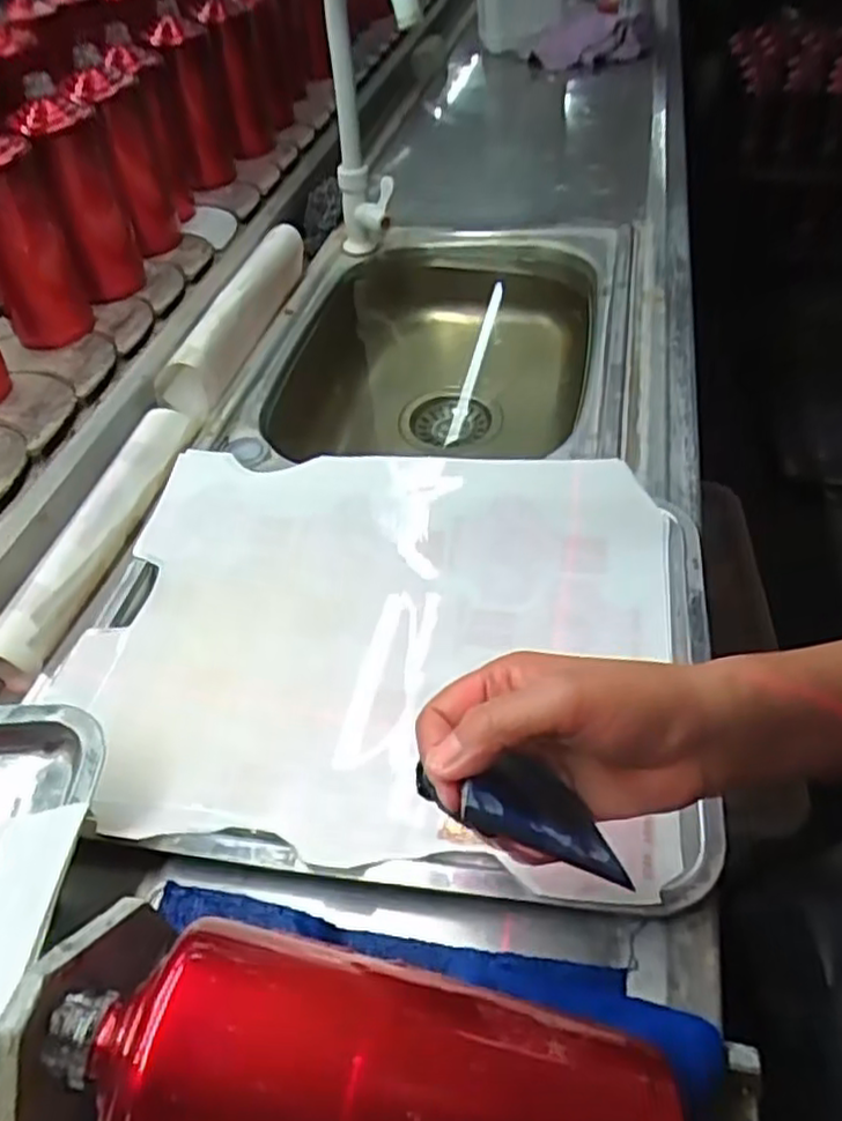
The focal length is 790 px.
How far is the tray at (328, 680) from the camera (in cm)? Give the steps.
Opposite edges: (78, 637), (705, 654)
Physical size ≈ 38.6 cm
Size in the image = √((705 − 78)² + (654 − 637)²) = 627 px
Distance from the camera = focal length × physical size ÷ size in the image = 790 × 38.6 ÷ 627 = 48.6 cm
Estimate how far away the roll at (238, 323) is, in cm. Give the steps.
Opposite edges: (296, 228), (174, 410)
Physical size ≈ 21.3 cm
Size in the image = √((296 − 174)² + (410 − 228)²) = 219 px
Distance from the camera = focal length × physical size ÷ size in the image = 790 × 21.3 ÷ 219 = 76.8 cm
